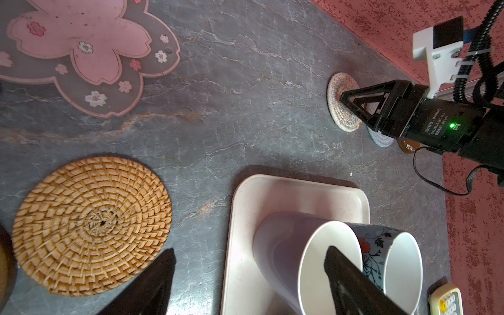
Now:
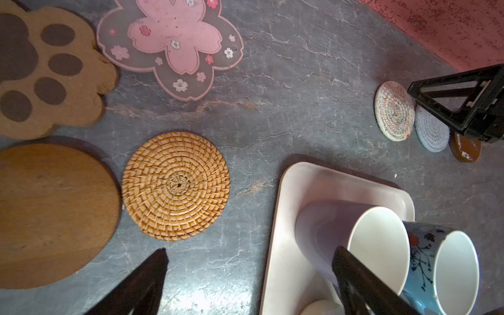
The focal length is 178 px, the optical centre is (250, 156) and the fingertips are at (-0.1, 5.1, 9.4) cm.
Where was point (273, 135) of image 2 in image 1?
[223, 148]
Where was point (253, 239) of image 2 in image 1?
[205, 267]
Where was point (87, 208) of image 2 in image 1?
out of view
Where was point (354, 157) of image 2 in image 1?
[311, 161]
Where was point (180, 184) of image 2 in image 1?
[104, 222]
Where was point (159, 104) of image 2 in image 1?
[67, 124]
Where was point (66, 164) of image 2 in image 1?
out of view
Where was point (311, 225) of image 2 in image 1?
[268, 243]
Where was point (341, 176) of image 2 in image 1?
[298, 183]
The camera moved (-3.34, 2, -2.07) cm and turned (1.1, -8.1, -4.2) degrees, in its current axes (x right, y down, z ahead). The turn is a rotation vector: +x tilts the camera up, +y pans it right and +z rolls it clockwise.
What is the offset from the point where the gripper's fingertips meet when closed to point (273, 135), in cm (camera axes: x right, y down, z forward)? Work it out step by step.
In image 1: (223, 148)
Lens distortion: small
With the camera's turn undone = (223, 148) rotated by (-1.1, 8.1, 4.2) degrees = (249, 150)
Disparity in x = 249 - 273 = -24 px
Pixels from centre = 249 - 250 = -1 px
Depth = (focal length * move right - pixels from centre * move ahead) / disparity = (178 * (-3.34) - (-1) * (-2.07)) / (-24) = (-594.52 - 2.07) / (-24) = -596.59 / (-24) = 24.9 cm
Right of the camera: about 3.3 cm
Down from the camera: about -2.7 cm
From the fingertips = (right, down, depth) - fingertips = (3.3, -2.7, 24.9) - (-0.1, 5.1, 9.4) = (3.4, -7.8, 15.5) cm
Between the fingers? no
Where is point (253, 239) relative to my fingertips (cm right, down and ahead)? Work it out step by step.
In image 1: (205, 267)
Lens distortion: small
With the camera's turn undone = (205, 267) rotated by (-1.1, 8.1, 4.2) degrees = (223, 266)
Disparity in x = 223 - 253 = -30 px
Pixels from centre = 223 - 250 = -27 px
Depth = (focal length * move right - pixels from centre * move ahead) / disparity = (178 * (-3.34) - (-27) * (-2.07)) / (-30) = (-594.52 - 55.89) / (-30) = -650.41 / (-30) = 21.7 cm
Right of the camera: about 0.4 cm
Down from the camera: about 9.5 cm
From the fingertips = (right, down, depth) - fingertips = (0.4, 9.5, 21.7) - (-0.1, 5.1, 9.4) = (0.5, 4.4, 12.3) cm
Between the fingers? no
